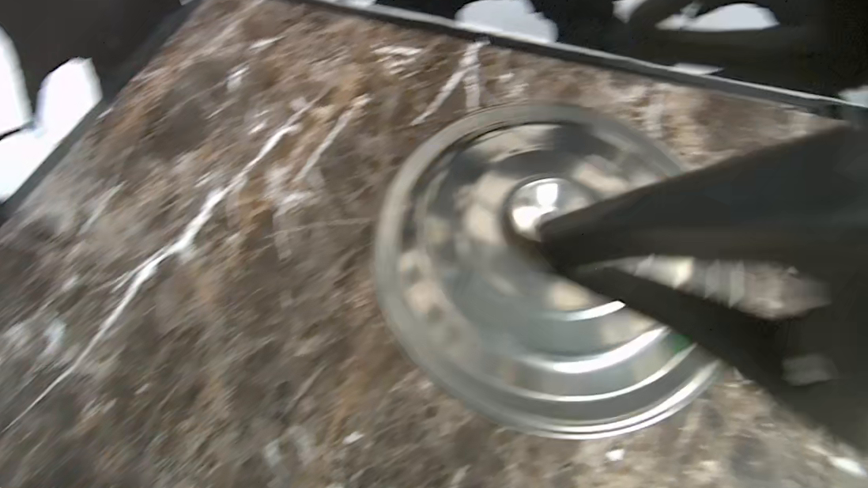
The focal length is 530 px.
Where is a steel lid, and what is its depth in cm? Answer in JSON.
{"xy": [534, 349], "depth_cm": 34.3}
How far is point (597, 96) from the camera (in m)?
0.480
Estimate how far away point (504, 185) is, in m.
0.402
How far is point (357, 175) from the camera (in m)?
0.435
